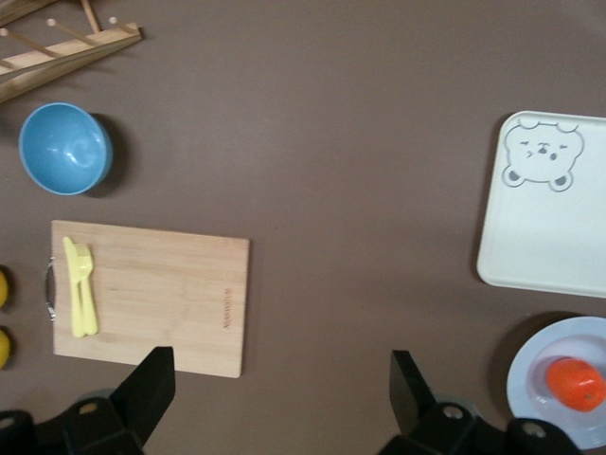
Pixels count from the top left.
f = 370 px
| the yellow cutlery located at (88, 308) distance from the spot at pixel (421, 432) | 654 millimetres. |
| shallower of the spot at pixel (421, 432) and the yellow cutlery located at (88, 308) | The spot at pixel (421, 432). |
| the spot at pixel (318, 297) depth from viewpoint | 603 millimetres. |
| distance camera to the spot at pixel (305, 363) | 620 millimetres. |
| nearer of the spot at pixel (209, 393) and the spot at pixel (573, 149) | The spot at pixel (573, 149). |
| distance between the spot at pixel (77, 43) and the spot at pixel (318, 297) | 534 millimetres. |
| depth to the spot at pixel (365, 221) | 582 millimetres. |
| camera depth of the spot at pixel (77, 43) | 542 millimetres. |
